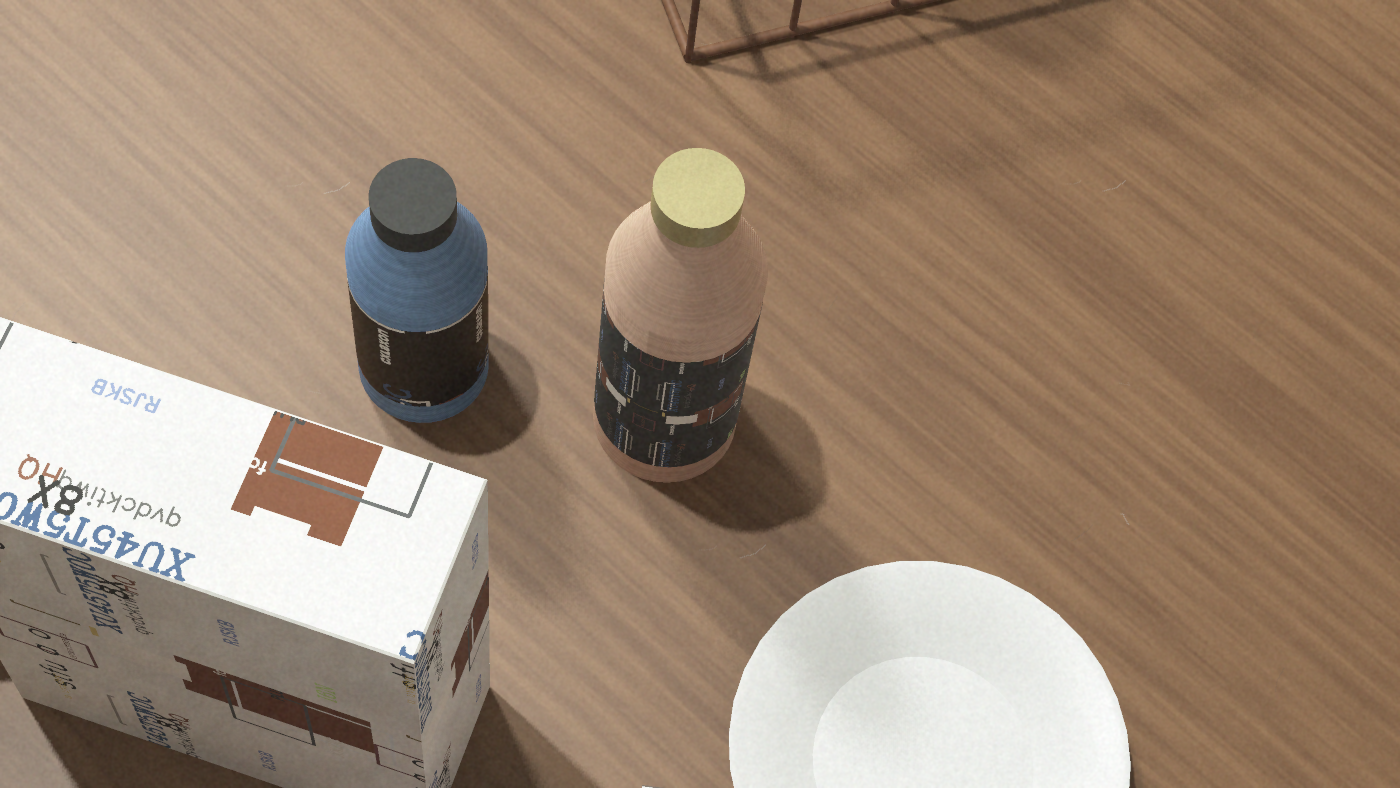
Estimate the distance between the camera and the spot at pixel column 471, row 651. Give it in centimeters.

It's roughly 80.3 cm from the lens.

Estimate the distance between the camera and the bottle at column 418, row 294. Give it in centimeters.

It's roughly 84.2 cm from the lens.

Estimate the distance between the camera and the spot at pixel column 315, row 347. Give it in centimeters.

It's roughly 94.1 cm from the lens.

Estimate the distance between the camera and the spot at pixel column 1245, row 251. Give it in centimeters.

It's roughly 99.2 cm from the lens.

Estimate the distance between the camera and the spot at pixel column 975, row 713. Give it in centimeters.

It's roughly 89.4 cm from the lens.

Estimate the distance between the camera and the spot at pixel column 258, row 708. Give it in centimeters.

It's roughly 78.2 cm from the lens.

